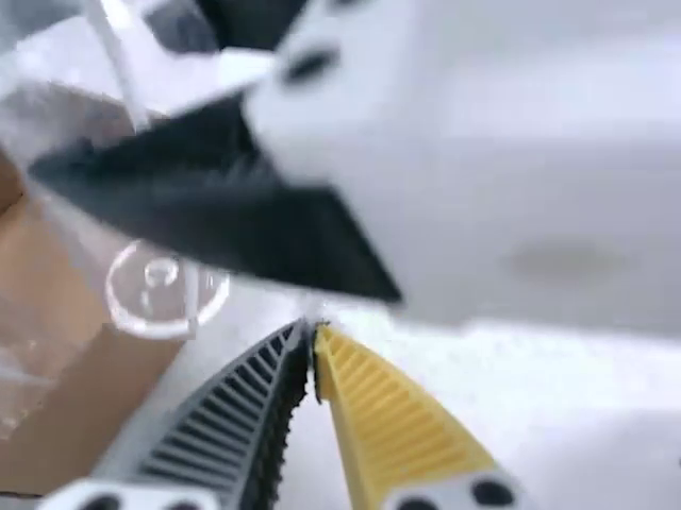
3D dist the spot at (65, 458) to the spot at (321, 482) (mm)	104
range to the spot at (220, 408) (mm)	93
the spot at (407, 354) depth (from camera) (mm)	204
